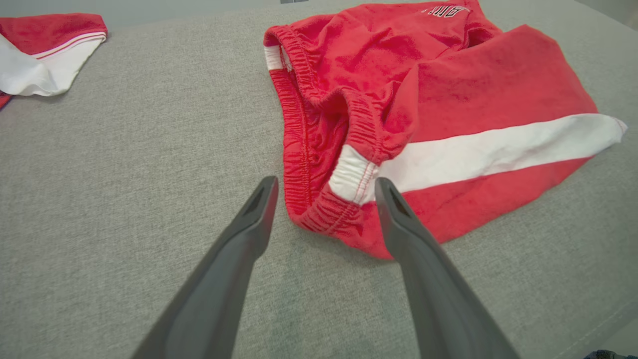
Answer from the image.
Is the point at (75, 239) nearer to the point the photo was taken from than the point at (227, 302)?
No.
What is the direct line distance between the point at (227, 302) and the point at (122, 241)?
12.7 cm.
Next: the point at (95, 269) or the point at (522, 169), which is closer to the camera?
The point at (95, 269).
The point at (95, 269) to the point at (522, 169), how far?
28.4 cm.
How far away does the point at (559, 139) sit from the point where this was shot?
18.5 cm.
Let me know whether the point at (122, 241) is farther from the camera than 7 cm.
Yes.
